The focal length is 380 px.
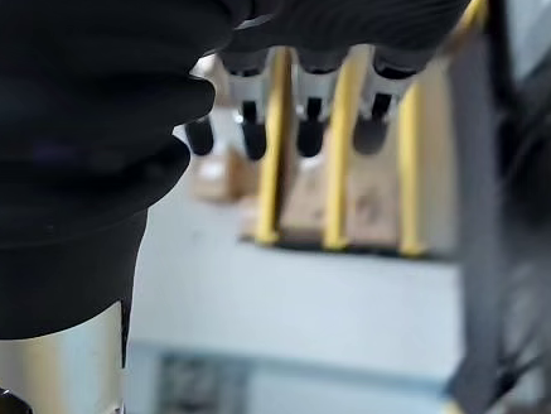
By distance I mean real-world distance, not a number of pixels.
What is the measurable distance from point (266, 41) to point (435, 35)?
1.49 inches

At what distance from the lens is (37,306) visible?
2.86 inches

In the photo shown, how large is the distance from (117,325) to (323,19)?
84mm

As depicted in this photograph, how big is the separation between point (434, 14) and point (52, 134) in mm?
74

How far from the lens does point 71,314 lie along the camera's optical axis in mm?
78

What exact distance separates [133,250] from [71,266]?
0.02 m

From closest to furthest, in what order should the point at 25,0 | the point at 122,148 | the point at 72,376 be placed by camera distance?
the point at 25,0
the point at 122,148
the point at 72,376

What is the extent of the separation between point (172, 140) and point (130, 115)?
0.02 metres

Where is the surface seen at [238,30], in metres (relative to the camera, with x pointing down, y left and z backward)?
(-0.040, 0.008, -0.085)

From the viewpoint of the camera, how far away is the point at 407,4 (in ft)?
0.24

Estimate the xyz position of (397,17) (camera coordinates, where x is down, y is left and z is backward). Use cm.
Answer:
(-3.9, -2.5, -7.7)

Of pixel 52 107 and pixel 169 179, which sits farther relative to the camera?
pixel 169 179

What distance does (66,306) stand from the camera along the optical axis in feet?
0.25

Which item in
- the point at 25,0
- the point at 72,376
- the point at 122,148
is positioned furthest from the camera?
the point at 72,376

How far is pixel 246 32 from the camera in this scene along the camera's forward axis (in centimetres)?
8.5

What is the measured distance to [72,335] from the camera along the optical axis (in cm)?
8.0

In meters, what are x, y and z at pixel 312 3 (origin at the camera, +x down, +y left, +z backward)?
(-0.040, -0.007, -0.073)

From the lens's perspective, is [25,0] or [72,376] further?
[72,376]

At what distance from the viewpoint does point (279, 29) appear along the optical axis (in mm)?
81

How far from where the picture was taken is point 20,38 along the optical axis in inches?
1.84

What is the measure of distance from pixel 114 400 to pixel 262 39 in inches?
3.91

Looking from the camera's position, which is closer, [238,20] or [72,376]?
[238,20]

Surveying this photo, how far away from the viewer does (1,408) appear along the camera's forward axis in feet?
0.27
